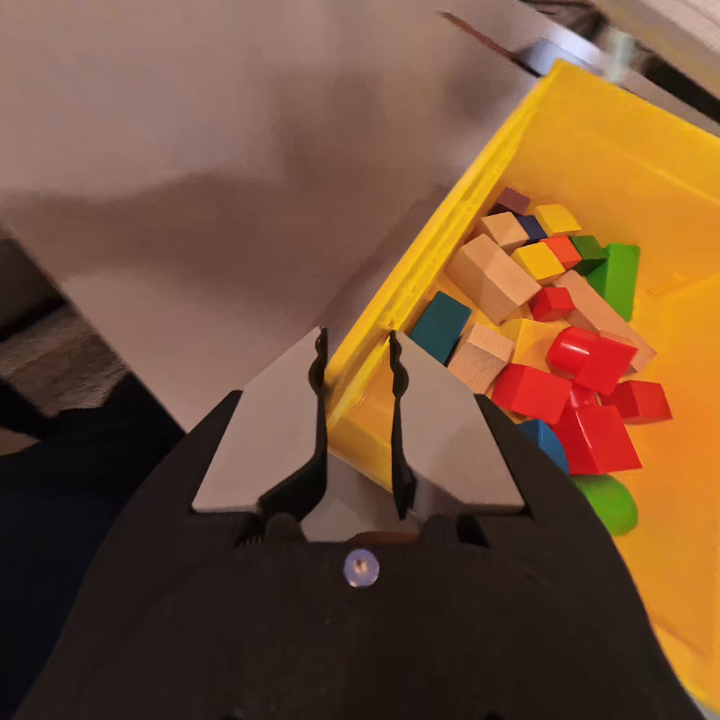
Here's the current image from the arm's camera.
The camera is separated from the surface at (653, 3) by 0.231 meters.
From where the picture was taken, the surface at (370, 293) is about 0.236 meters away.
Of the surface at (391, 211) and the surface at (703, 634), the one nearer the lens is the surface at (703, 634).
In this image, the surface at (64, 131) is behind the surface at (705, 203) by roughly 0.035 meters.
